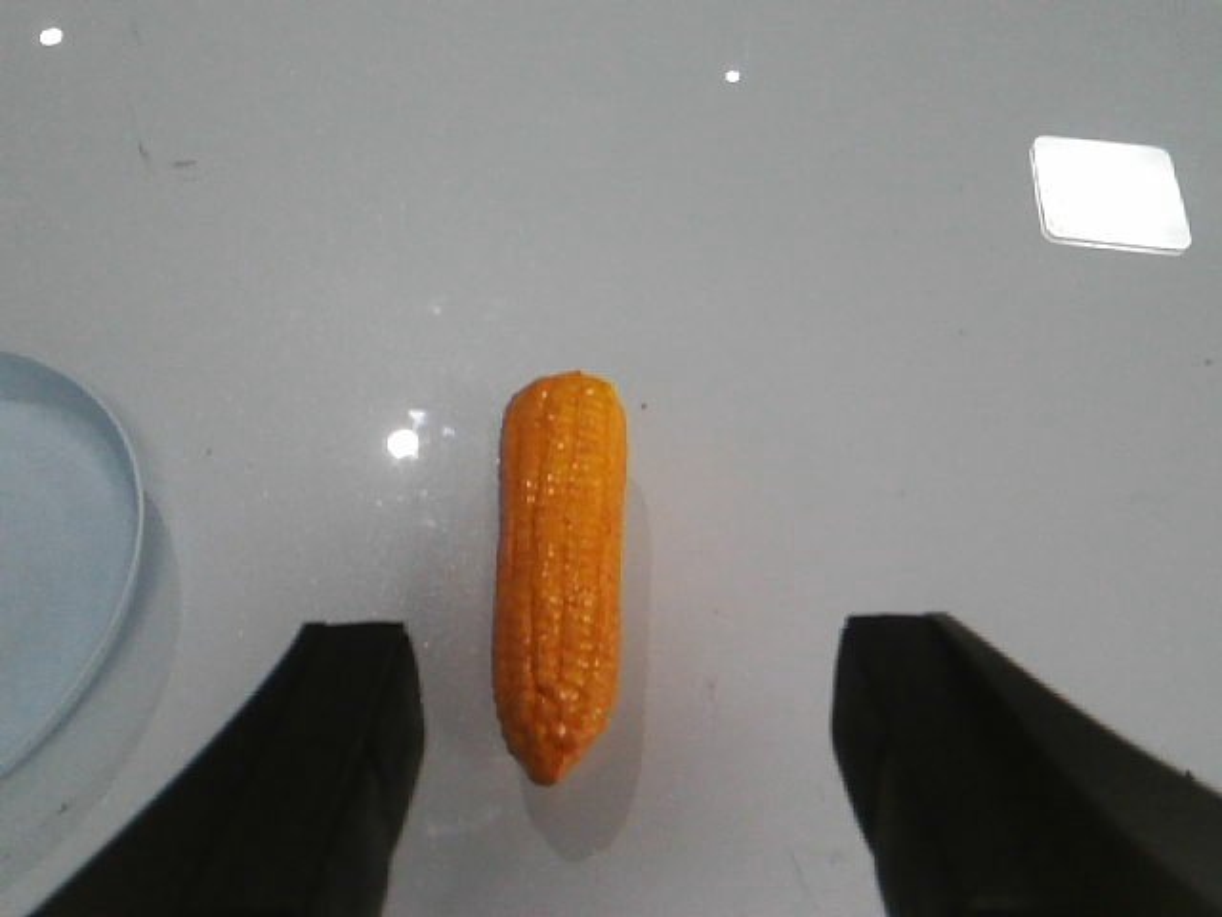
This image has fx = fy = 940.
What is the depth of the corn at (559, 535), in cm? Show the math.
Actual size ≈ 13.0 cm
Opposite edges: (550, 782), (566, 374)
Size in pixels = √((566 − 550)² + (782 − 374)²) = 408 px
Distance from the camera = focal length × actual size / size in pixels = 940 × 13.0 / 408 = 30.0 cm
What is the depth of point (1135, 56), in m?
0.483
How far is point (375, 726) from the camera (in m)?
0.095
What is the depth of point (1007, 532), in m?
0.339
